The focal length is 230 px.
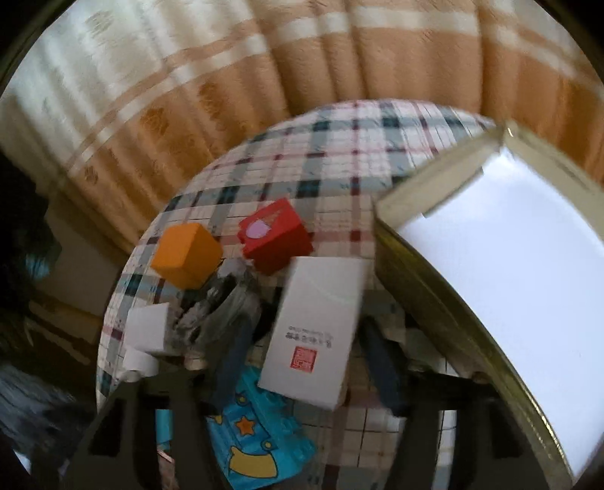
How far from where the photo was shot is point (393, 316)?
0.126 m

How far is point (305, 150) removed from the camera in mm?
230

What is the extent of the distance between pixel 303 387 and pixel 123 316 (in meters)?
0.190

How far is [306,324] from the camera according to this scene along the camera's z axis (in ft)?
0.370

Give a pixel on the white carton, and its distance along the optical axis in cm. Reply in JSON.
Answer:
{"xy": [316, 332], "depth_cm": 11.0}

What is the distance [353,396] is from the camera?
0.108 metres

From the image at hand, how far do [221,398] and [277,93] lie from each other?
1.320 ft

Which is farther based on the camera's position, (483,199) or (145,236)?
(145,236)

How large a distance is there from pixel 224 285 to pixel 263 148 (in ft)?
0.623

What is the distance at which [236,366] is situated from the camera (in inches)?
3.42

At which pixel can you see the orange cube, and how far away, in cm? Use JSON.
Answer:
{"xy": [186, 254], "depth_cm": 14.6}

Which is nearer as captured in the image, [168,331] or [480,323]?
[480,323]

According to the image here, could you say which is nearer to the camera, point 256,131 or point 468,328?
point 468,328

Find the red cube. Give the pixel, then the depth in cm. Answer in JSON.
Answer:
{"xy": [276, 237], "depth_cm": 14.0}

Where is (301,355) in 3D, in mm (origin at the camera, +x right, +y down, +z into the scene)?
(-2, 46, 105)

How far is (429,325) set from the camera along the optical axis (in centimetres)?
10.2

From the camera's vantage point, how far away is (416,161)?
0.187 meters

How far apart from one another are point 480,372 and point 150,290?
248 mm

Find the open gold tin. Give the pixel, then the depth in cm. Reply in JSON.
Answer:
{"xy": [411, 271], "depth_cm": 9.4}

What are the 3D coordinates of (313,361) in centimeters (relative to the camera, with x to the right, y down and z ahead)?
(0.4, 4.8, 10.3)

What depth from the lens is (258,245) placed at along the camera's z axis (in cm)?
14.0

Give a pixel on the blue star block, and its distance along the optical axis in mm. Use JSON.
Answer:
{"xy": [257, 448], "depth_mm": 78}
